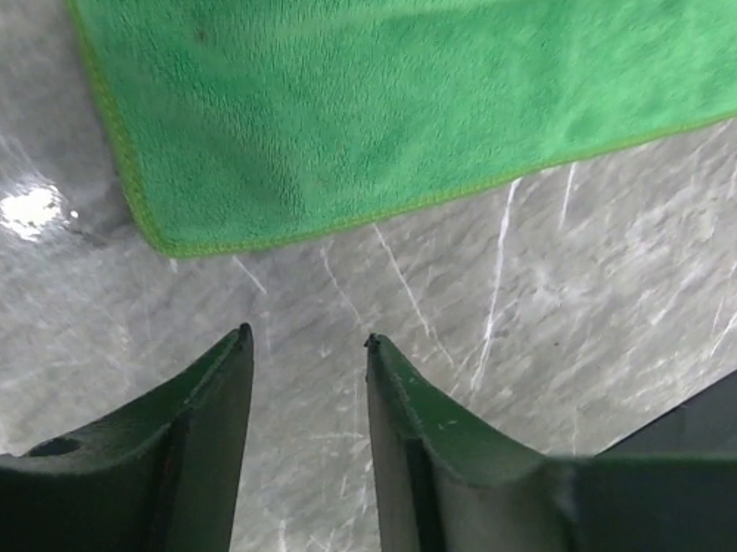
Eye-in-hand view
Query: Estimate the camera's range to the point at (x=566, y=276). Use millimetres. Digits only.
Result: 271
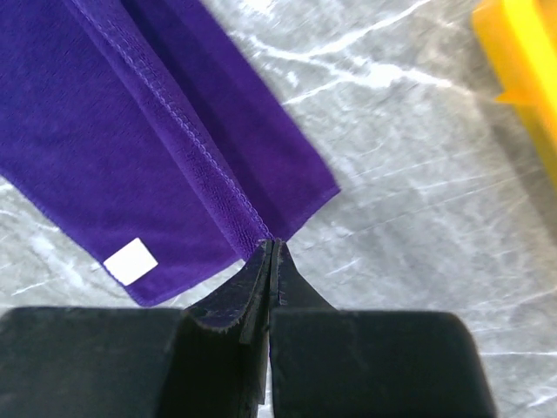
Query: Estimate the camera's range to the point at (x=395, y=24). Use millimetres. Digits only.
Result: 193
